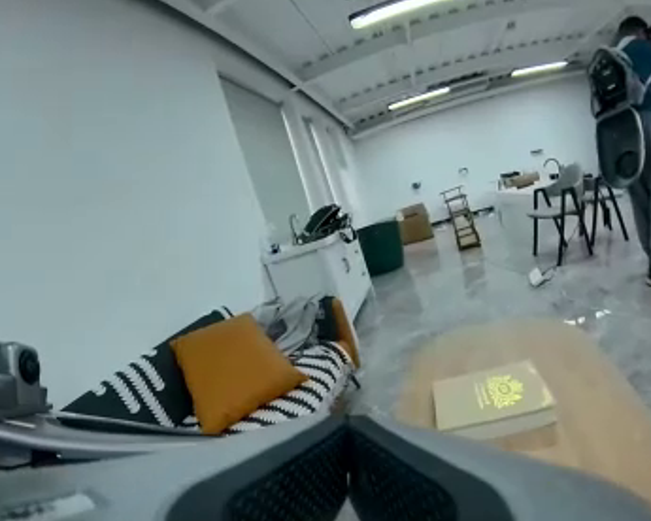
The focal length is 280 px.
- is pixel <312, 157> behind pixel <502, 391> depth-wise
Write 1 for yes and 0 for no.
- 1
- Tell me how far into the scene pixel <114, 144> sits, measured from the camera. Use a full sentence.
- The camera is separated from pixel <114, 144> by 113.9 cm.
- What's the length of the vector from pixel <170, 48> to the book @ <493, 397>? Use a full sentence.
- Measured in 3D, the distance from pixel <170, 48> to the book @ <493, 397> is 245.0 cm.
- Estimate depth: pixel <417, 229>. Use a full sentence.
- The range from the camera to pixel <417, 229> is 466.5 cm.
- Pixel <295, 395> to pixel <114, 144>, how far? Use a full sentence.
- Pixel <295, 395> and pixel <114, 144> are 134.8 cm apart.
